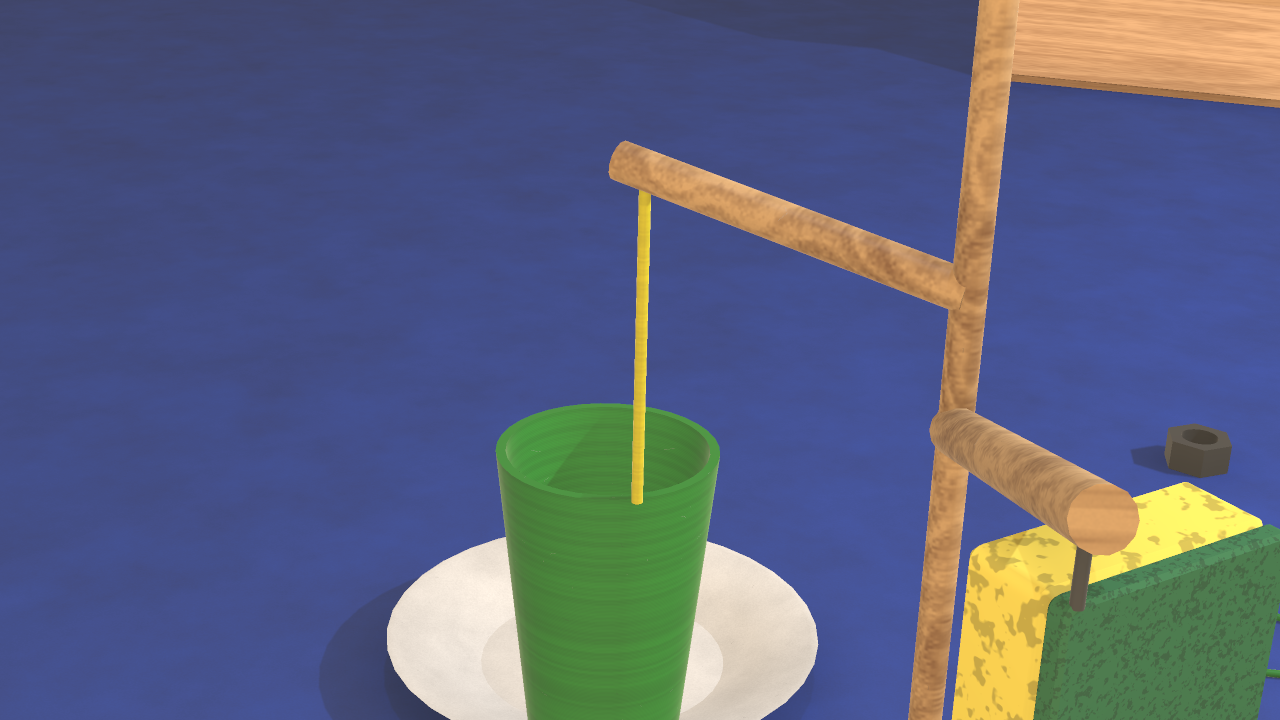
What's the length of the vector from the cup at (605, 558) to the nut at (1198, 450), in cm? Digits only. 54.9
Which is farther out, the nut at (1198, 450) or the cup at (605, 558)? nut
The spot at (1165, 457) to the spot at (46, 130), how far, in cm? Digits only. 105.8
In this picture, how far from the camera is the spot at (46, 130), in cm? Digits only. 156.2
distance camera the spot at (1240, 377)
[cm] Digits only. 108.7
